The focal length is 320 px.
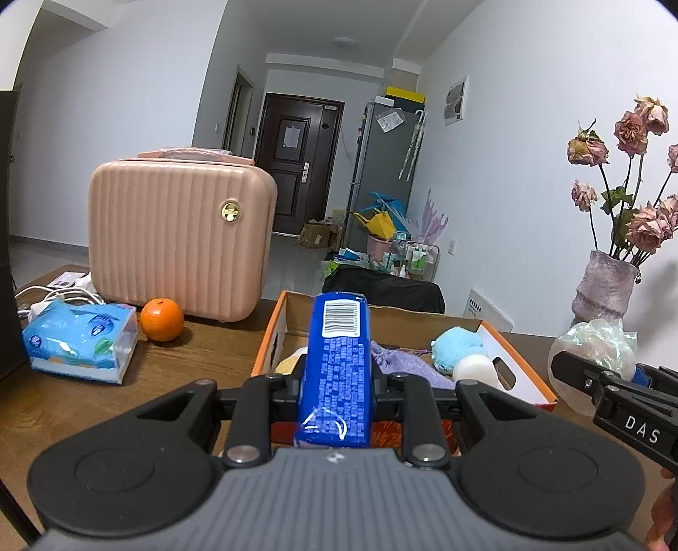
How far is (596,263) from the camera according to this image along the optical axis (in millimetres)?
489

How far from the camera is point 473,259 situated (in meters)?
1.572

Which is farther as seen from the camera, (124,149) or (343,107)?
(343,107)

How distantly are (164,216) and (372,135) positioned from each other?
2.739 meters

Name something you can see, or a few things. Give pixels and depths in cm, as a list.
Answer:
- orange-edged cardboard box (526, 365): 35.4 cm
- blue tissue pack (337, 360): 11.3 cm
- brown wooden table (204, 339): 41.8 cm
- pink ribbed suitcase (178, 237): 40.6 cm

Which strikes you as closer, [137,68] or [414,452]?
[414,452]

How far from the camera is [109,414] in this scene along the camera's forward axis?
0.241 meters

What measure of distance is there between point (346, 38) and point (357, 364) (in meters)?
4.003

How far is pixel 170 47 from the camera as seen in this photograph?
75.10 inches

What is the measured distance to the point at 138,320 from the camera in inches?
16.23

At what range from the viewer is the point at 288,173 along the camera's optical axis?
14.749 feet

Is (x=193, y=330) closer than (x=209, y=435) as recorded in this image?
No

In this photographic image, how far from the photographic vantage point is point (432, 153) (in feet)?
7.865

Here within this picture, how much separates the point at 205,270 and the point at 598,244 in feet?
3.354

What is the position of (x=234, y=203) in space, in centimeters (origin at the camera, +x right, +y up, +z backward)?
(-13.6, 10.7, -39.7)

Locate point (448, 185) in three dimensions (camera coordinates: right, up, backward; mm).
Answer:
(762, 676, -2025)

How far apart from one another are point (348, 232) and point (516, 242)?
6.735 ft

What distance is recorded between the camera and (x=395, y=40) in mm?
2707
